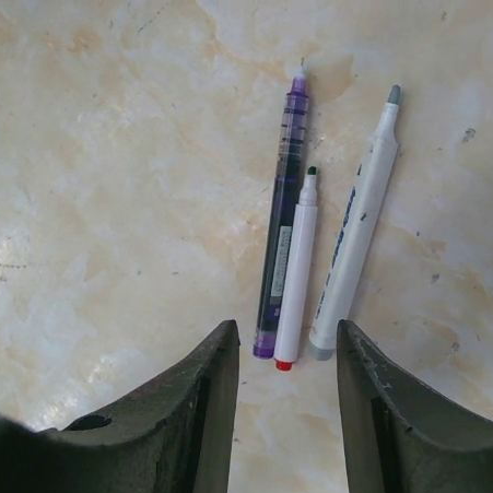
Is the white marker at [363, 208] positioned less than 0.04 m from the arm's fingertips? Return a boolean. false
